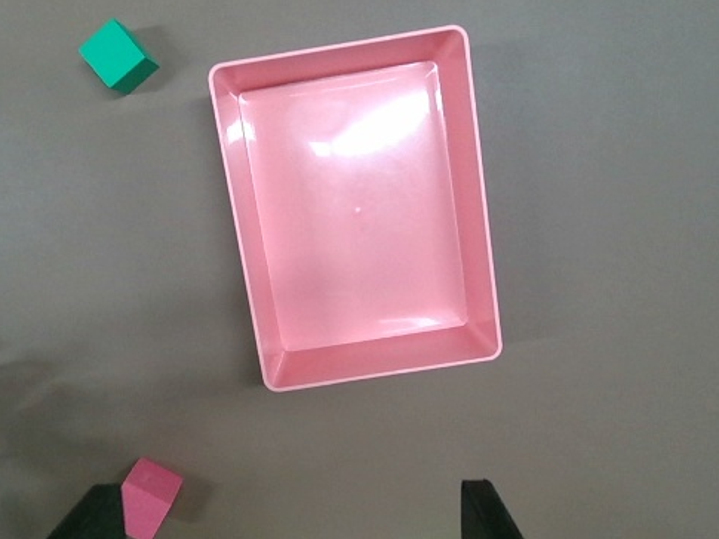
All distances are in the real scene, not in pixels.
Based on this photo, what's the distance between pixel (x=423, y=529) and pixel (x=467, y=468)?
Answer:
Approximately 99 mm.
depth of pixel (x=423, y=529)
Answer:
It's about 717 mm away.
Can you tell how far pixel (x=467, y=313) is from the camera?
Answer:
665 mm, roughly.
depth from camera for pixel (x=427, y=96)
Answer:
It's about 625 mm away.
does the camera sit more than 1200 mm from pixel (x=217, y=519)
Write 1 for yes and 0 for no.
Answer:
0
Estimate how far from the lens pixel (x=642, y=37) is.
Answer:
Around 626 mm.
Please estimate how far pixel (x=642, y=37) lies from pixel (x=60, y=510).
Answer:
Somewhere around 876 mm.
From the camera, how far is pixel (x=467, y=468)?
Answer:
Roughly 705 mm from the viewpoint.
